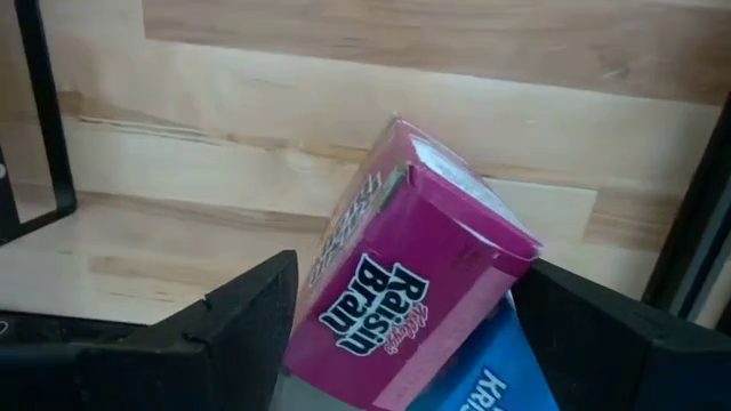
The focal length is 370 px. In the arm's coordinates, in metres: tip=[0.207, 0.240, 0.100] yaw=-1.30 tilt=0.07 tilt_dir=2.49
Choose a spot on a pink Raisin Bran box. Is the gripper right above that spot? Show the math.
Pink Raisin Bran box: pixel (430, 249)
Spot straight below the gripper: (408, 269)
Offset right in the picture ~ 0.005 m
Offset up in the picture ~ 0.013 m
Picture right, in the arm's axes = (cos(yaw), sin(yaw)) = (cos(-1.30), sin(-1.30)) = (0.267, -0.964)
Picture up, in the arm's axes = (-sin(yaw), cos(yaw)) = (0.964, 0.267)
Move = offset right * picture right + offset up * picture up = 0.005 * (0.267, -0.964) + 0.013 * (0.964, 0.267) = (0.014, -0.001) m
Goal = tip + move = (0.207, 0.240) + (0.014, -0.001) = (0.221, 0.239) m
Distance to move = sqrt(0.014**2 + (-0.001)**2) = 0.014 m
Lined up (within 0.02 m)? 0.014 < 0.02, so yes
